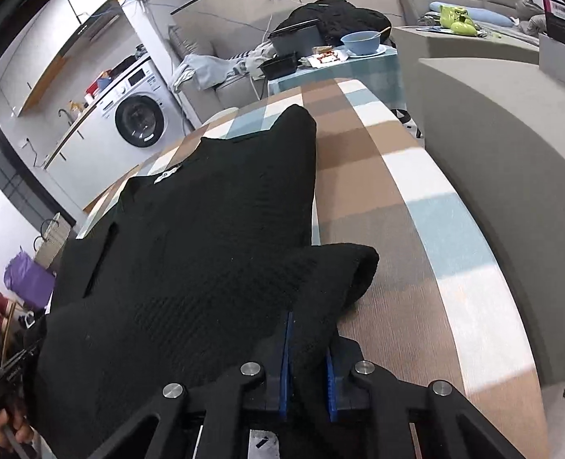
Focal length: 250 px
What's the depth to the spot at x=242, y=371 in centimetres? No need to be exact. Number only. 7
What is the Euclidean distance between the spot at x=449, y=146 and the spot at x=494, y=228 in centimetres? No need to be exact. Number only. 11
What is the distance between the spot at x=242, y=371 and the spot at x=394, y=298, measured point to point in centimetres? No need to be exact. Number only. 9
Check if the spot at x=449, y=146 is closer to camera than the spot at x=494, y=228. nope
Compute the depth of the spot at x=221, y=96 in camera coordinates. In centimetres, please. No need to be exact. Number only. 149
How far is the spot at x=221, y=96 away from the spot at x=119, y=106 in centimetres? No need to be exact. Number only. 91
